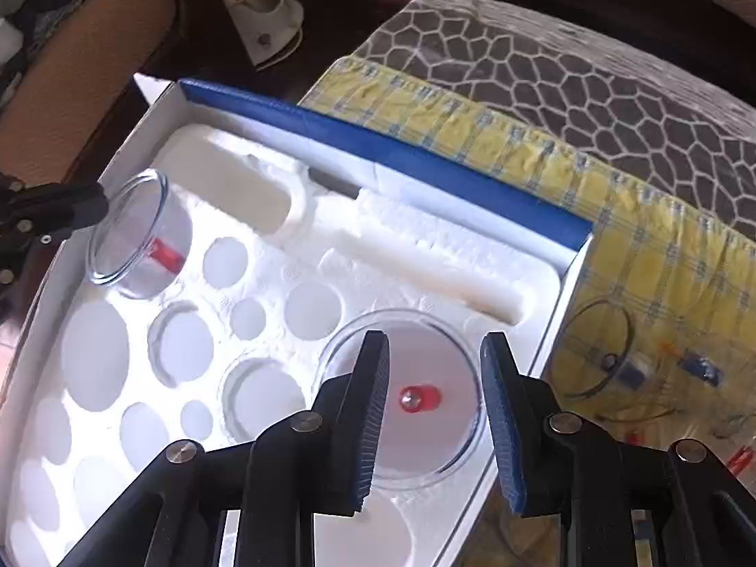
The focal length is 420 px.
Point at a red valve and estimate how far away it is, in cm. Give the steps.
Position in the image: (420, 398)
Endpoints: (398, 400), (442, 396)
Size in the image = √((442 - 398)² + (400 - 396)²) = 44 px
Physical size ≈ 1.9 cm
Depth = focal length × physical size / size in the image = 420 × 1.9 / 44 = 18.1 cm
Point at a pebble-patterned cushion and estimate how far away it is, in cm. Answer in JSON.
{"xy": [683, 106], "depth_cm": 33.0}
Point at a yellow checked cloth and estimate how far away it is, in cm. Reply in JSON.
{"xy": [717, 271], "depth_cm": 26.4}
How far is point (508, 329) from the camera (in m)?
0.183
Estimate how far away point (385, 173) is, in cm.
20.7
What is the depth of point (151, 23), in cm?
49.3
